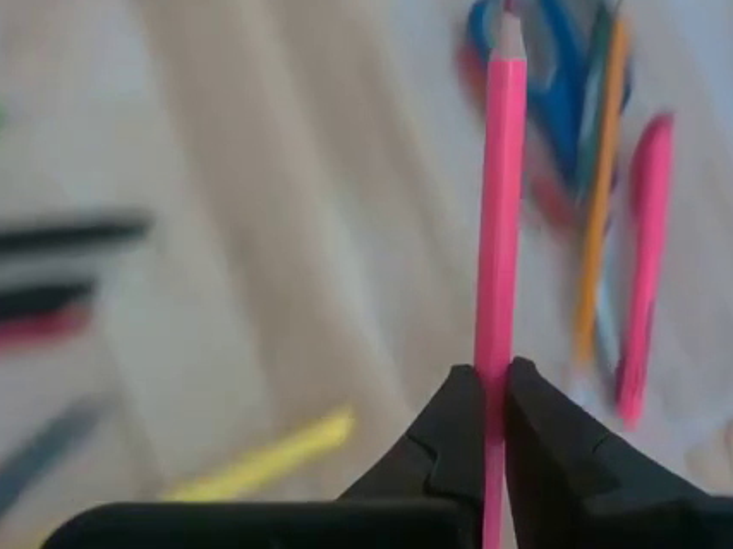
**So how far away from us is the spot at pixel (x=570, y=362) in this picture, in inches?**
about 9.0 in

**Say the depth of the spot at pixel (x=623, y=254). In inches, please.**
about 9.3 in

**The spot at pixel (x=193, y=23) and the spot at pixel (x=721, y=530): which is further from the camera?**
the spot at pixel (x=193, y=23)

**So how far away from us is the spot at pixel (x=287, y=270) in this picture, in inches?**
about 8.3 in

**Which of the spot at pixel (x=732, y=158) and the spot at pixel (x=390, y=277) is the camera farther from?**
the spot at pixel (x=732, y=158)

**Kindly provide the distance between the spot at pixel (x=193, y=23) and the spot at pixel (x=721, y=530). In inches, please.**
about 9.1 in

